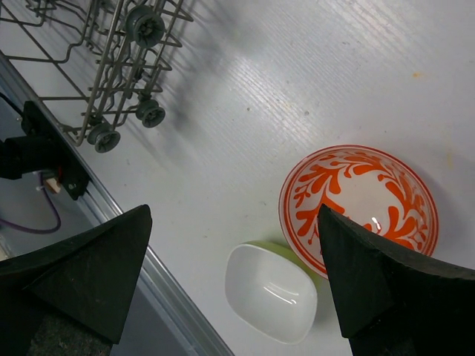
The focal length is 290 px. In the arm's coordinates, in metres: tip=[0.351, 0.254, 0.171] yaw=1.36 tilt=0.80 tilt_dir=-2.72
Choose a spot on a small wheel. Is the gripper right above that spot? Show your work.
Small wheel: at (144, 24)
Where the gripper would land: (305, 171)
Gap right in the image ≈ -0.128 m
Gap up in the image ≈ 0.117 m
Image right, in the arm's axes = (cos(yaw), sin(yaw)) = (cos(1.36), sin(1.36)) = (0.209, 0.978)
Image up, in the arm's axes = (-sin(yaw), cos(yaw)) = (-0.978, 0.209)
Move = gap right · image right + gap up · image up = -0.128 · (0.209, 0.978) + 0.117 · (-0.978, 0.209) = (-0.141, -0.101) m
Target = tip + move = (0.351, 0.254) + (-0.141, -0.101) = (0.210, 0.153) m
Length of the move = √((-0.141)² + (-0.101)²) = 0.173 m
Lined up (within 0.02 m)? 0.173 ≥ 0.02, so no
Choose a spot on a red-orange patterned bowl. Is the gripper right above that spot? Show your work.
Red-orange patterned bowl: at (360, 181)
Where the gripper would land: (305, 171)
Gap right in the image ≈ 0.035 m
Gap up in the image ≈ -0.013 m
Image right, in the arm's axes = (cos(yaw), sin(yaw)) = (cos(1.36), sin(1.36)) = (0.209, 0.978)
Image up, in the arm's axes = (-sin(yaw), cos(yaw)) = (-0.978, 0.209)
Move = gap right · image right + gap up · image up = 0.035 · (0.209, 0.978) + (-0.013) · (-0.978, 0.209) = (0.020, 0.032) m
Target = tip + move = (0.351, 0.254) + (0.020, 0.032) = (0.371, 0.286) m
Length of the move = √(0.020² + 0.032²) = 0.038 m
Lined up (within 0.02 m)? 0.038 ≥ 0.02, so no
